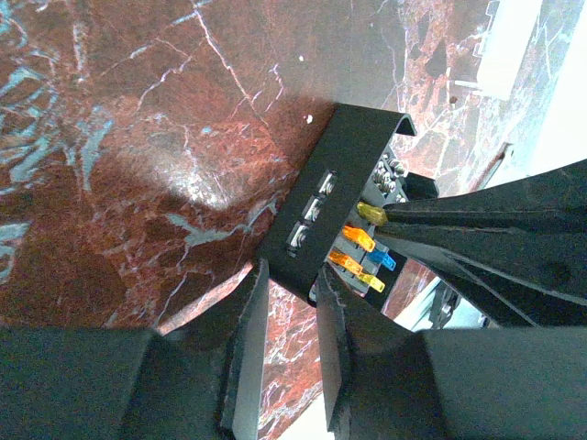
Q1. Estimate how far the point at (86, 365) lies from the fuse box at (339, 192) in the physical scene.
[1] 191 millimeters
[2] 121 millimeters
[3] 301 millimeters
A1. 2

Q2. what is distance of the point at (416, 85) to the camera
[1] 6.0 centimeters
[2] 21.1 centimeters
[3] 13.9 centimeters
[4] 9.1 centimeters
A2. 2

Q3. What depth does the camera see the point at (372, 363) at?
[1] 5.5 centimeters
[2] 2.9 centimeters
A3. 1

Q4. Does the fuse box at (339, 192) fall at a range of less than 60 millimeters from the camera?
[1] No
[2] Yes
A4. 1

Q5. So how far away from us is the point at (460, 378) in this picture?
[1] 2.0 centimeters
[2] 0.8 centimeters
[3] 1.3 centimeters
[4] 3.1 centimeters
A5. 4

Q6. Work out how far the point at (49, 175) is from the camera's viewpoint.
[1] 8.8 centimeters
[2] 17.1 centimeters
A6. 1

